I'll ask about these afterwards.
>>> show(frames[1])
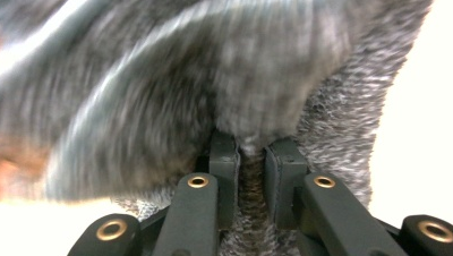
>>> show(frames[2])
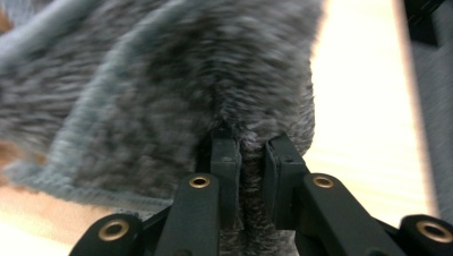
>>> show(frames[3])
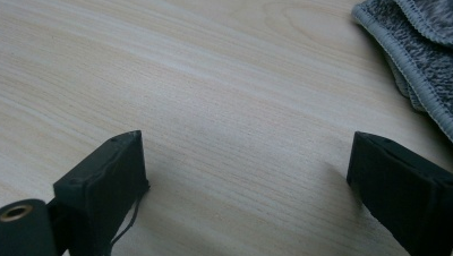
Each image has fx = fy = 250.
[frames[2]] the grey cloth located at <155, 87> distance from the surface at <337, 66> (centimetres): 16.2
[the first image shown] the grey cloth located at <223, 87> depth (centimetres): 8.8
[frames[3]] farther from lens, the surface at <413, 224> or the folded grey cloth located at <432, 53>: folded grey cloth located at <432, 53>
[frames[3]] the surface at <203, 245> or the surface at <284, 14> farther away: surface at <284, 14>
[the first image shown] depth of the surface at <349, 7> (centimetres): 8.4
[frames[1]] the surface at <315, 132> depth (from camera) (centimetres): 10.0
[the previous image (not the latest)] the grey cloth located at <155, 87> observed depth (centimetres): 8.8
